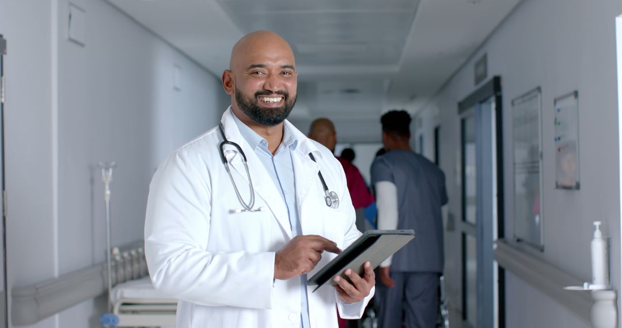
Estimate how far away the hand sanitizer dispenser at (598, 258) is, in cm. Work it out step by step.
Edges: (599, 220), (601, 288)
Actual span ≈ 26.1 cm
Apparent span = √((601 - 599)² + (288 - 220)²) = 68 px
Focal length ≈ 640 px
Distance = focal length · actual span / apparent span = 640 · 26.1 / 68 = 245.6 cm
